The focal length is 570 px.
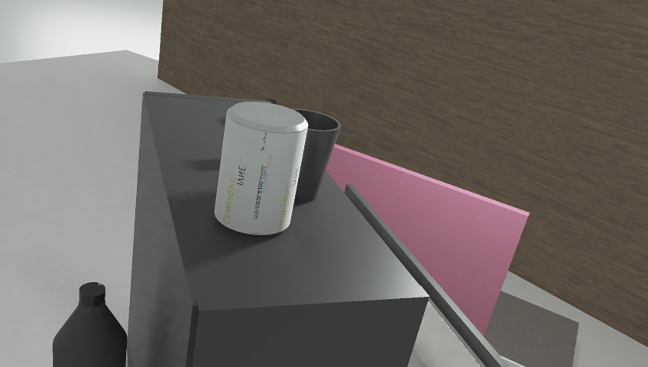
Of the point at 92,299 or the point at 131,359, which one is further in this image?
the point at 131,359

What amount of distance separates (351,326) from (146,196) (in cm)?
40.6

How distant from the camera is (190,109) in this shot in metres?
0.827

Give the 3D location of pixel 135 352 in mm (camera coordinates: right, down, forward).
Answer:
(-287, 258, 870)

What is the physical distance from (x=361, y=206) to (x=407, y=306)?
0.492m

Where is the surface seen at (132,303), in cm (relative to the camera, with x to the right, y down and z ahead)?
(-31.7, 19.8, 94.6)

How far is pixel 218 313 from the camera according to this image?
0.425m

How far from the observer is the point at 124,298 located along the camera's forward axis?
260.3 centimetres

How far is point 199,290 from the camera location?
0.441 metres

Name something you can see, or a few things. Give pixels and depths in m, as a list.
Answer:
- can (259, 168): 0.498 m

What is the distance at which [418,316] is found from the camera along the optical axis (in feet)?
1.639

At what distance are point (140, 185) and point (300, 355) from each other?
1.557ft

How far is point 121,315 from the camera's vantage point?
2495mm

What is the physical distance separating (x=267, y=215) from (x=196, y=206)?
0.086 meters

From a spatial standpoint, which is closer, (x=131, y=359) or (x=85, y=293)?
(x=85, y=293)

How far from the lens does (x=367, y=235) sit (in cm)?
57.7

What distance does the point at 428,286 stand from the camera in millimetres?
781
